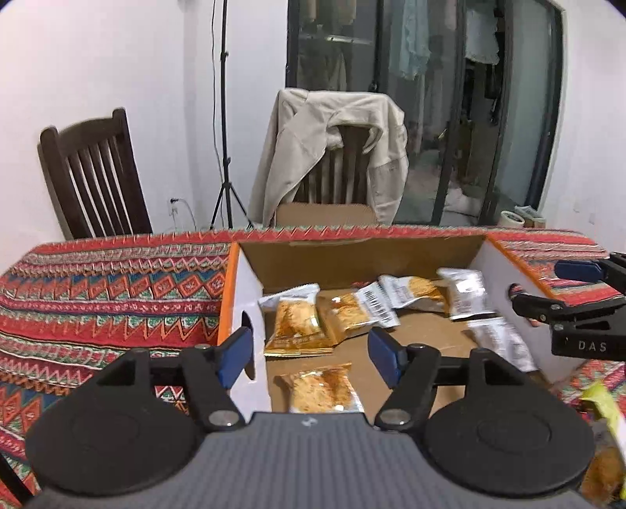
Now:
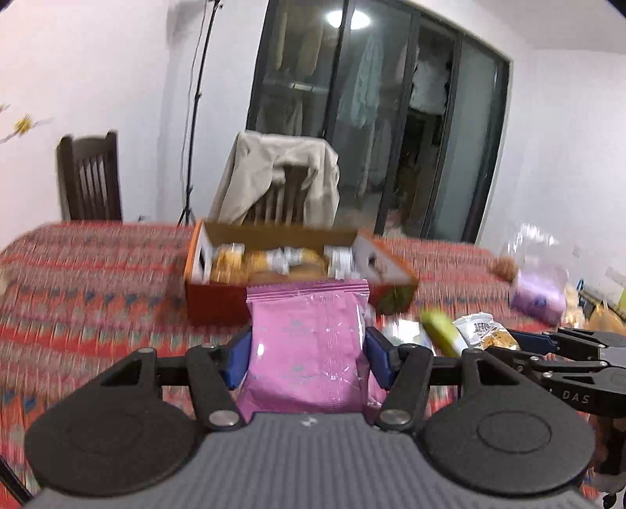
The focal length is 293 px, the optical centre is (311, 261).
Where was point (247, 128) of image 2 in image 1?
[287, 86]
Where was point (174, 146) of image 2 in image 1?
[203, 114]
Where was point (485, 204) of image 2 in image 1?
[548, 164]
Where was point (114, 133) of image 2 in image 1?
[121, 112]
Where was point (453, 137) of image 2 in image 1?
[513, 90]
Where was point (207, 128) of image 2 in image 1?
[239, 90]
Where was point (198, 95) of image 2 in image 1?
[225, 54]
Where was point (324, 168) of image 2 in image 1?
[389, 128]
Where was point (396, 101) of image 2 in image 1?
[450, 51]
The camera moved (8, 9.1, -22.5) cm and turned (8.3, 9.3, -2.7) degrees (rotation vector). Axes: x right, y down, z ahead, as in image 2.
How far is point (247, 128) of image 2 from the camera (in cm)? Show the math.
In image 1: (287, 86)
Lens distortion: too large to triangulate
Depth ≈ 181.9 cm
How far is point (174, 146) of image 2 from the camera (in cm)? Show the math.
In image 1: (203, 114)
Lens distortion: too large to triangulate
Depth ≈ 165.8 cm
